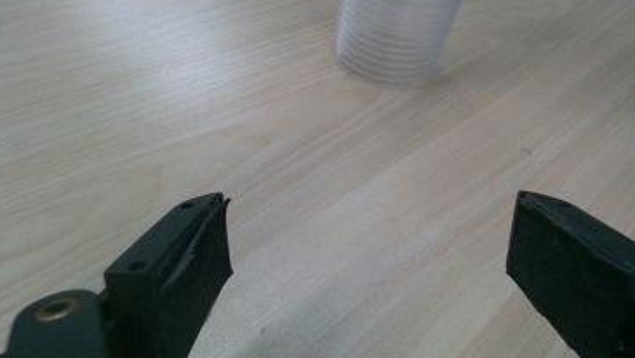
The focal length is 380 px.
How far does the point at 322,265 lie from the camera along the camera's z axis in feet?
0.521

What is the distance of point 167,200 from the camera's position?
172mm

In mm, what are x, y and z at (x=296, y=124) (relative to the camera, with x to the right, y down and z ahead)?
(-11, -30, 211)

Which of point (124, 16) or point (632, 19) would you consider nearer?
point (124, 16)

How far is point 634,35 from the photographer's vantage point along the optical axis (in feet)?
1.056

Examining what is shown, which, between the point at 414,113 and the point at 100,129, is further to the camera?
the point at 414,113

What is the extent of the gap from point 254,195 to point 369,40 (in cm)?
11.7

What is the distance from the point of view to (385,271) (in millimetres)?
159

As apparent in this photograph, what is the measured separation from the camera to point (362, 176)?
0.192 m

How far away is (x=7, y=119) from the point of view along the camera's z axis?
0.194 meters

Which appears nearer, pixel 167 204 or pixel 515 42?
pixel 167 204

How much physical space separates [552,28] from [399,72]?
18.0 centimetres

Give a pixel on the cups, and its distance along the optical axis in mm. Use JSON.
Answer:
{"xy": [397, 28], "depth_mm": 213}

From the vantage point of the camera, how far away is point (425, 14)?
207mm

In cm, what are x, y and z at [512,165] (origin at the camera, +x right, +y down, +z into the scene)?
(10.9, -0.7, 20.7)

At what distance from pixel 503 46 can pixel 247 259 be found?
0.255 meters

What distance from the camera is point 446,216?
0.591 feet

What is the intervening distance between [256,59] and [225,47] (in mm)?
23
